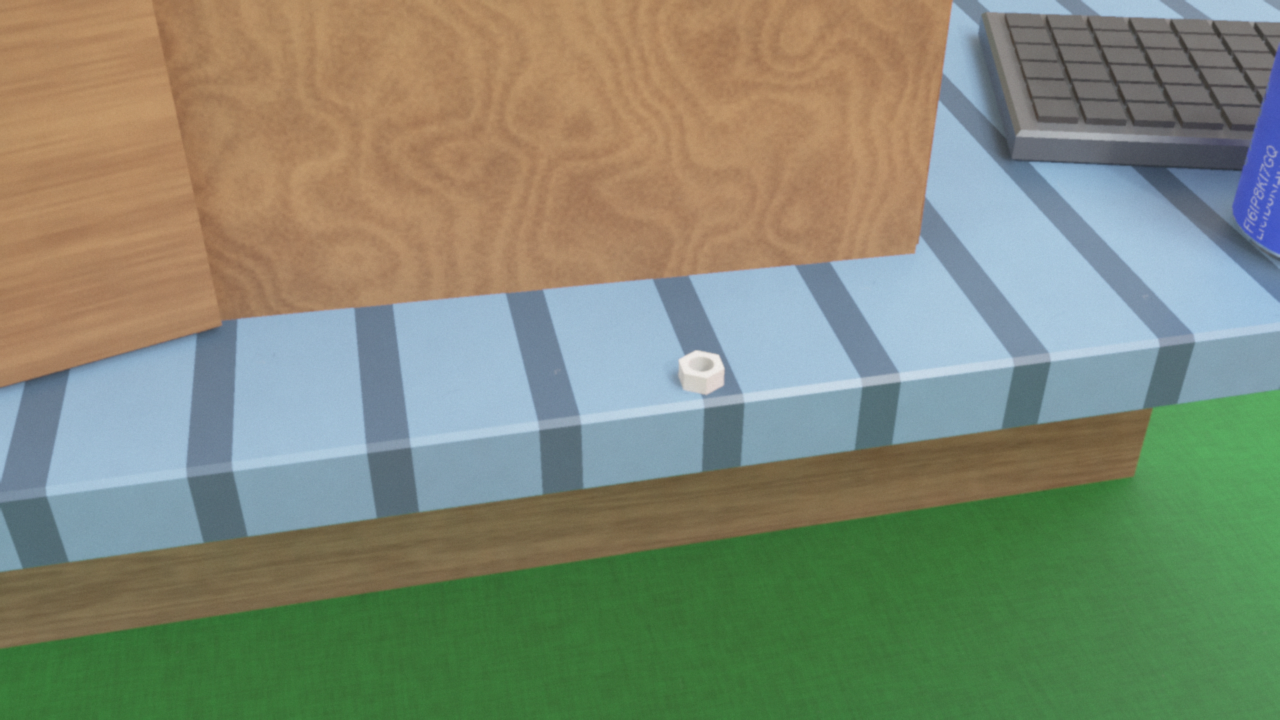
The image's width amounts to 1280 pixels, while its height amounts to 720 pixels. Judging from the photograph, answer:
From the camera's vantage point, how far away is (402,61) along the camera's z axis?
419 mm

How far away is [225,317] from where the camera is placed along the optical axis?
46.1 cm

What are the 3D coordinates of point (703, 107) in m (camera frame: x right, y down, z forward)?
(0.021, -0.083, 0.447)

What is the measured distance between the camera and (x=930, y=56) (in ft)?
1.479

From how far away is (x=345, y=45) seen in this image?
1.356ft

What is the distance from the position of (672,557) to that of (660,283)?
1.166m

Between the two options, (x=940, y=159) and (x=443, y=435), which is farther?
(x=940, y=159)

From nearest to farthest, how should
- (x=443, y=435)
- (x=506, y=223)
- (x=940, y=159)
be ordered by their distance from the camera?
(x=443, y=435)
(x=506, y=223)
(x=940, y=159)

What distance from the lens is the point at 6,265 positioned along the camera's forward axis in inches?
16.01

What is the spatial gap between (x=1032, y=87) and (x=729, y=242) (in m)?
0.179

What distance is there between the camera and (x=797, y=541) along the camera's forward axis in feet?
5.374

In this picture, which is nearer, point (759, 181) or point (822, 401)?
point (822, 401)

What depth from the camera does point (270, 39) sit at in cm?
40.8

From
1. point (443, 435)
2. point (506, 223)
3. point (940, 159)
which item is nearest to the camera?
point (443, 435)

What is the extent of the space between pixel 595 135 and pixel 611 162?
1.2 cm

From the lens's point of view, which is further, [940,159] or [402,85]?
[940,159]

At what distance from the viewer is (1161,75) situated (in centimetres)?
58.2

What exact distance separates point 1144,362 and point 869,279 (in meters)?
0.096

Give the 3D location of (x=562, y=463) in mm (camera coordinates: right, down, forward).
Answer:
(-24, 32, 426)

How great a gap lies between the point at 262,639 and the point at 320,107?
47.15 inches

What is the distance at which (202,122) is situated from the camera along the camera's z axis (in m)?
0.419

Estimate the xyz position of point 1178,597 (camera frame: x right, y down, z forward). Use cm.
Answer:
(61.8, 27.3, 156.3)

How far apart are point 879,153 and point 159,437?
0.253 metres
